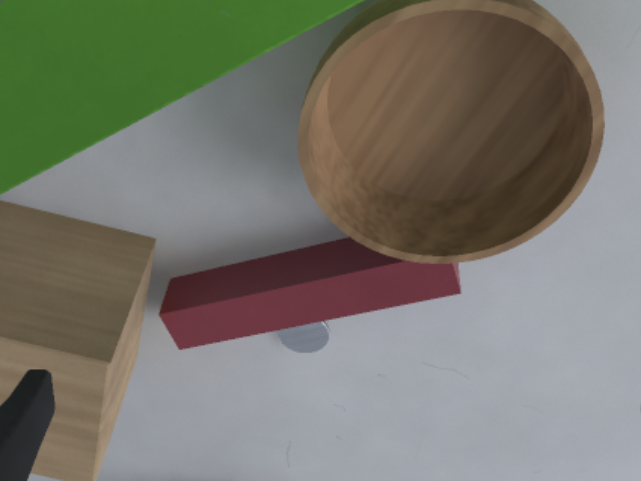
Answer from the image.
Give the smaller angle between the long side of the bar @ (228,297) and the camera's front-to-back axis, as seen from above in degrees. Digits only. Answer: 67
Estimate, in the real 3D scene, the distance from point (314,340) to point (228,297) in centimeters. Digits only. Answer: 4.6
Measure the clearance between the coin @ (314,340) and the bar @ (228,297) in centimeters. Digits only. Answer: 1.0
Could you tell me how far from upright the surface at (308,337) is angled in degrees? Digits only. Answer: 90
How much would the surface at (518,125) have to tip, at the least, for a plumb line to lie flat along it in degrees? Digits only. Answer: 90
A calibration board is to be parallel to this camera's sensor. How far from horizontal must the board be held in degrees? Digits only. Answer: 36
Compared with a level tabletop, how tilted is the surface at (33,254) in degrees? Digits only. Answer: 90
